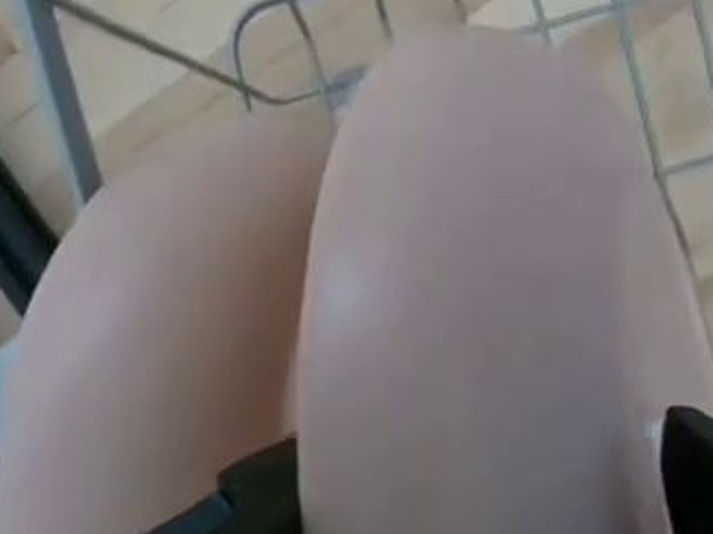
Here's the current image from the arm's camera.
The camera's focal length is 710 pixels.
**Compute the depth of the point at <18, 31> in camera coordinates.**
295 mm.

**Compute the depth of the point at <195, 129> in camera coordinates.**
288 mm.

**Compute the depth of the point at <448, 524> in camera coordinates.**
75 mm.

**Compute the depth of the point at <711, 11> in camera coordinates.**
264 mm.

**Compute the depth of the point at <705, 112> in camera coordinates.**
265 mm.

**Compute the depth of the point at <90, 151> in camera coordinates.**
293 mm.

